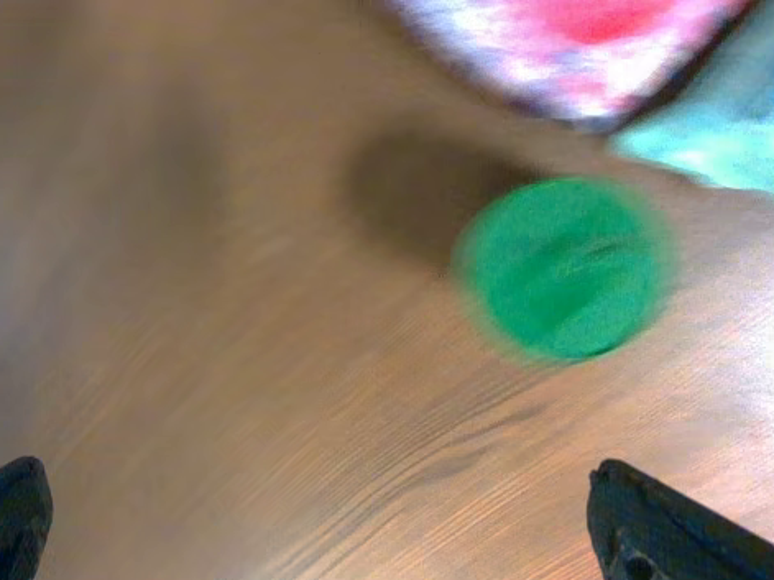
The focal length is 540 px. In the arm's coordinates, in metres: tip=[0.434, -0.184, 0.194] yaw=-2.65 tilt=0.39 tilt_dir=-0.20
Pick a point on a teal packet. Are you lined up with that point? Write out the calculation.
Teal packet: at (748, 133)
Going straight down, the gripper lands at: (431, 297)
Error right in the picture ≈ 0.115 m
Error up in the picture ≈ 0.076 m
Picture right, in the arm's axes = (cos(yaw), sin(yaw)) = (cos(-2.65), sin(-2.65)) = (-0.882, -0.472)
Picture up, in the arm's axes = (-sin(yaw), cos(yaw)) = (0.472, -0.882)
Move = error right × picture right + error up × picture up = 0.115 × (-0.882, -0.472) + 0.076 × (0.472, -0.882) = (-0.066, -0.121) m
Goal = tip + move = (0.434, -0.184) + (-0.066, -0.121) = (0.368, -0.305) m
Length of the move = √((-0.066)² + (-0.121)²) = 0.138 m
Lined up (within 0.02 m)? 0.138 ≥ 0.02, so no
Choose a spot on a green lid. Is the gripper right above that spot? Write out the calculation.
Green lid: at (561, 255)
Going straight down, the gripper lands at: (431, 297)
Error right in the picture ≈ 0.051 m
Error up in the picture ≈ 0.033 m
Picture right, in the arm's axes = (cos(yaw), sin(yaw)) = (cos(-2.65), sin(-2.65)) = (-0.882, -0.472)
Picture up, in the arm's axes = (-sin(yaw), cos(yaw)) = (0.472, -0.882)
Move = error right × picture right + error up × picture up = 0.051 × (-0.882, -0.472) + 0.033 × (0.472, -0.882) = (-0.029, -0.053) m
Goal = tip + move = (0.434, -0.184) + (-0.029, -0.053) = (0.405, -0.237) m
Length of the move = √((-0.029)² + (-0.053)²) = 0.060 m
Lined up (within 0.02 m)? 0.060 ≥ 0.02, so no
